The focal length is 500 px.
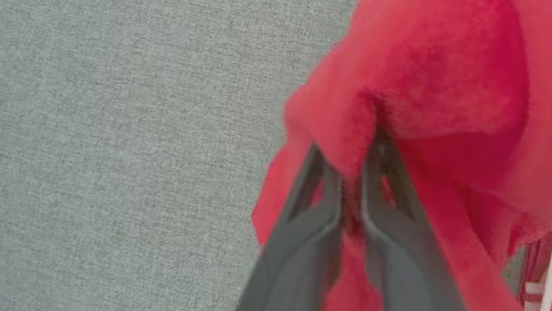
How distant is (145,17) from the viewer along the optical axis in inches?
9.84

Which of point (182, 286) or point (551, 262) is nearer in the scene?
point (551, 262)

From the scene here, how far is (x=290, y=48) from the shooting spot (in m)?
0.234

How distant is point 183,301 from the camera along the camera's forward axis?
0.818ft

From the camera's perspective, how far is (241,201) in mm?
239

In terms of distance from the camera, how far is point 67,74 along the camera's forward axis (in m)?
0.258

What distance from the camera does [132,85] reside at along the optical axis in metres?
0.250

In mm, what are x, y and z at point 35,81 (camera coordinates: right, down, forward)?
(-116, -37, 261)

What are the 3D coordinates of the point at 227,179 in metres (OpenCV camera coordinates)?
(-0.022, 0.010, 0.240)

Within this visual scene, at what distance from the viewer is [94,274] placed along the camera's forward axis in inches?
10.18

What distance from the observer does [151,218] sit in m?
0.250

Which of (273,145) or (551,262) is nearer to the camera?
(551,262)

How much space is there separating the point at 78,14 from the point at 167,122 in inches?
2.84

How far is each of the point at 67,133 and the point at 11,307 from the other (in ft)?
0.290

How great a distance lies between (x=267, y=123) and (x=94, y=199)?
3.52 inches

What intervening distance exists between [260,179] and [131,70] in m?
0.082

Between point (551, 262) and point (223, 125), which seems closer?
point (551, 262)
